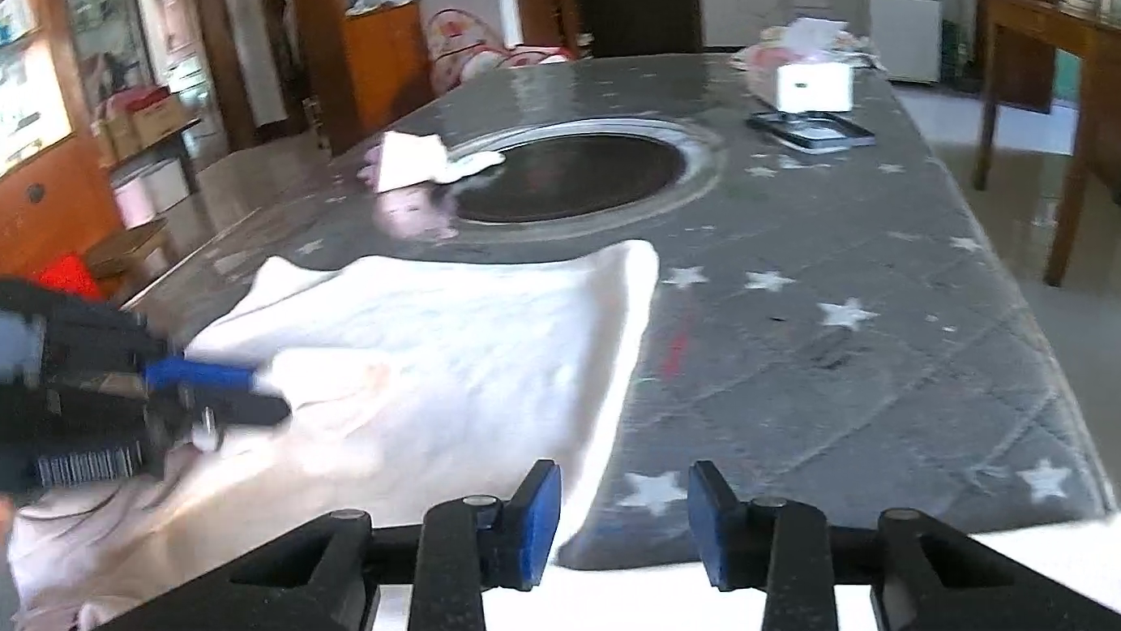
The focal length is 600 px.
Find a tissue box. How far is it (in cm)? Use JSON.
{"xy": [791, 87], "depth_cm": 58.9}
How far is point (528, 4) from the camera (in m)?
3.625
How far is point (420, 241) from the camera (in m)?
0.434
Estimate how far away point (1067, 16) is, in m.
1.138
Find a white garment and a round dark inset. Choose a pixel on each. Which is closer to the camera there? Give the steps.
White garment: pixel (426, 380), depth ≈ 28.1 cm
Round dark inset: pixel (571, 175), depth ≈ 51.9 cm
Comparison: 28.1 < 51.9
Closer: white garment
